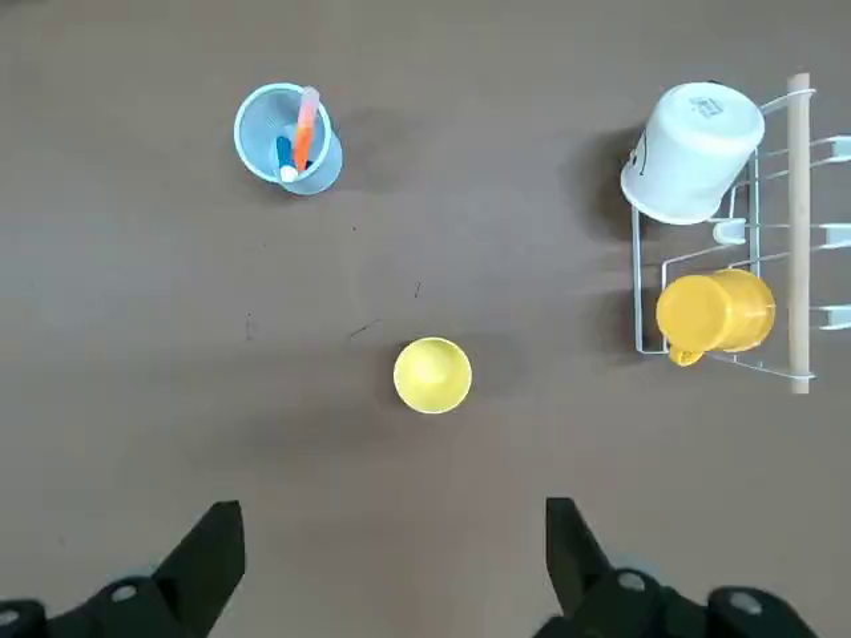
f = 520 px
1. Starting above the yellow IKEA cup near (720, 311), does the gripper need to move left in the image to reach the blue IKEA cup near (267, 116)?
yes
2. To slide the blue IKEA cup near (267, 116) toward the yellow IKEA cup near (720, 311), which way do I push it, right or left, from the camera's view?
right
3. If the photo were read like a map with north at the top, which of the blue IKEA cup near (267, 116) or the yellow IKEA cup near (720, 311) would be further north?
the blue IKEA cup
